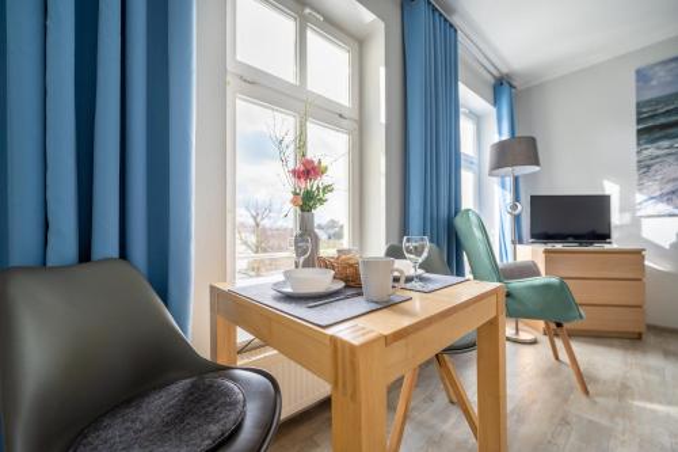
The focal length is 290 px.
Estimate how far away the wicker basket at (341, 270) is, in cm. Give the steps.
Opposite edges: (318, 264), (359, 264)
True span ≈ 14.4 cm
Span in pixels = 359 − 318 = 41 px
Distance from the camera = focal length × true span / span in pixels = 290 × 14.4 / 41 = 101.9 cm
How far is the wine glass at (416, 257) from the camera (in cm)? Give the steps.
Opposite edges: (415, 235), (415, 285)
True span ≈ 17.0 cm
Span in pixels = 285 − 235 = 50 px
Distance from the camera = focal length × true span / span in pixels = 290 × 17.0 / 50 = 98.6 cm
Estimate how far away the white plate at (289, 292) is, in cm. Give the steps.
Opposite edges: (271, 288), (345, 286)
True span ≈ 22.8 cm
Span in pixels = √((345 − 271)² + (288 − 286)²) = 74 px
Distance from the camera = focal length × true span / span in pixels = 290 × 22.8 / 74 = 89.4 cm
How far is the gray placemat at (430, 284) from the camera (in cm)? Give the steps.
Opposite edges: (406, 282), (463, 282)
True span ≈ 19.8 cm
Span in pixels = 463 − 406 = 57 px
Distance from the camera = focal length × true span / span in pixels = 290 × 19.8 / 57 = 100.7 cm
